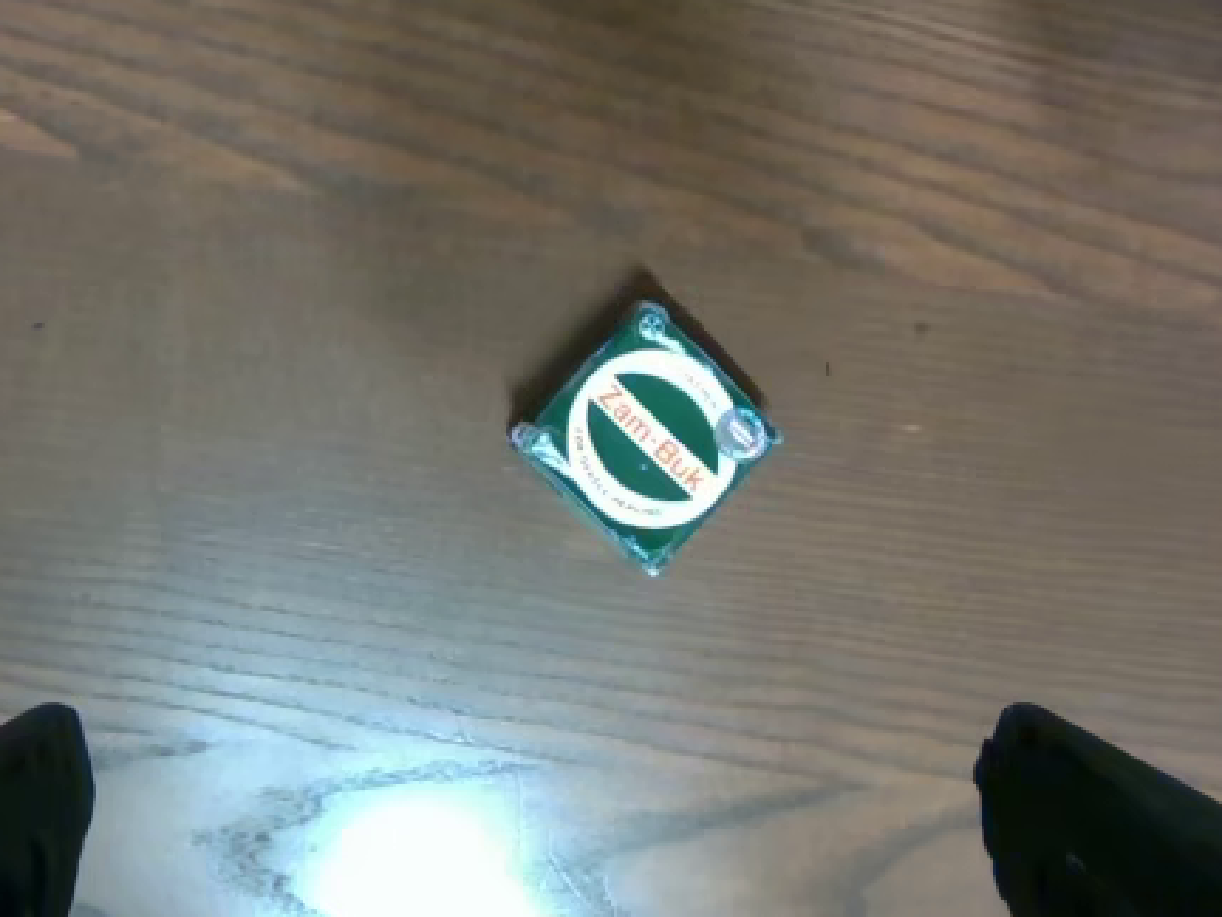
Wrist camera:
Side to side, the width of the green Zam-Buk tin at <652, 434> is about 6.2 centimeters.
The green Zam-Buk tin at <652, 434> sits 29.1 centimeters from the camera.
